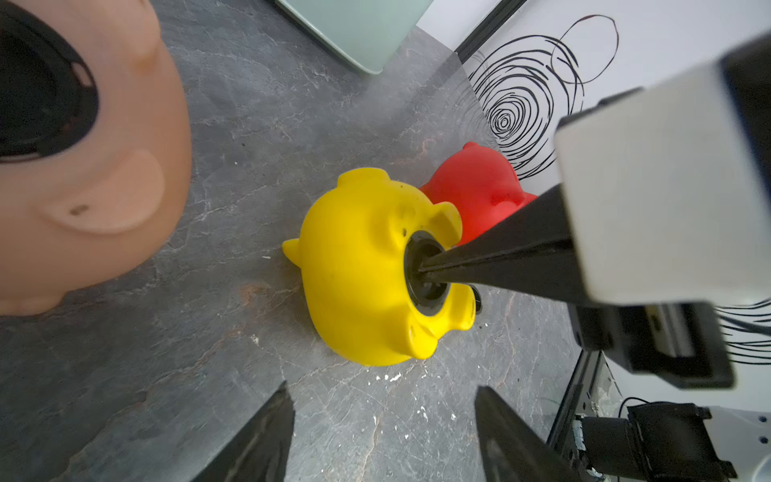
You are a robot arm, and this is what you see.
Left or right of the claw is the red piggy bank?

Right

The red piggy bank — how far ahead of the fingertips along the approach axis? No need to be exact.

0.22 m

